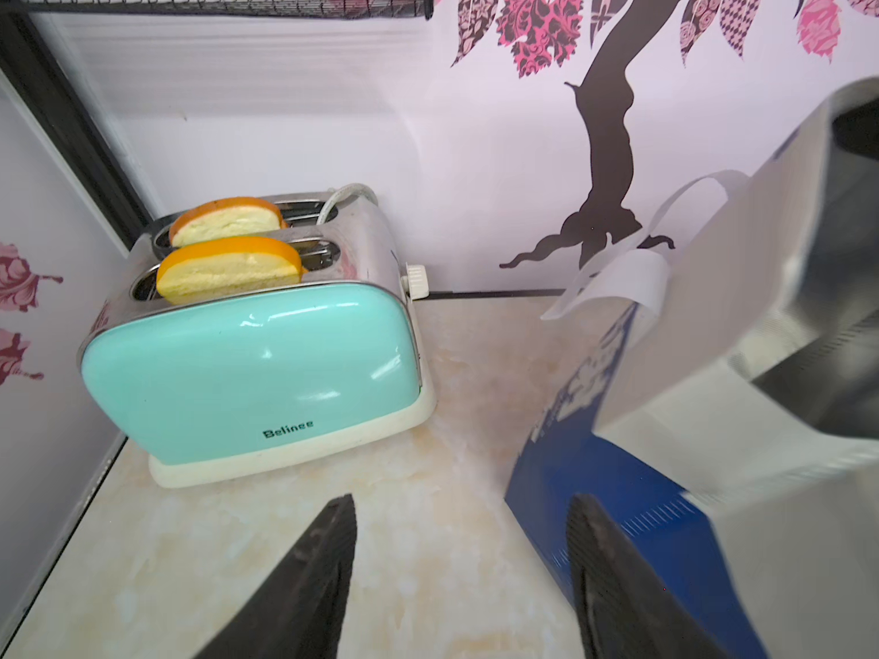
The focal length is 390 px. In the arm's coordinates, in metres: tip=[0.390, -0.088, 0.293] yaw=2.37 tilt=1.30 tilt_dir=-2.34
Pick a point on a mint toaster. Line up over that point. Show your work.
Mint toaster: pixel (258, 370)
Going straight down, the gripper lands: below the image
Error right in the image ~ -0.155 m
Error up in the image ~ 0.151 m
Image right, in the arm's axes = (cos(yaw), sin(yaw)) = (cos(2.37), sin(2.37)) = (-0.717, 0.697)
Image up, in the arm's axes = (-sin(yaw), cos(yaw)) = (-0.697, -0.717)
Move = error right * image right + error up * image up = -0.155 * (-0.717, 0.697) + 0.151 * (-0.697, -0.717) = (0.006, -0.216) m
New position = tip + move = (0.390, -0.088) + (0.006, -0.216) = (0.396, -0.304) m
Length of the move = sqrt(0.006**2 + (-0.216)**2) = 0.216 m
Lined up already (within 0.02 m)? 0.216 >= 0.02, so no
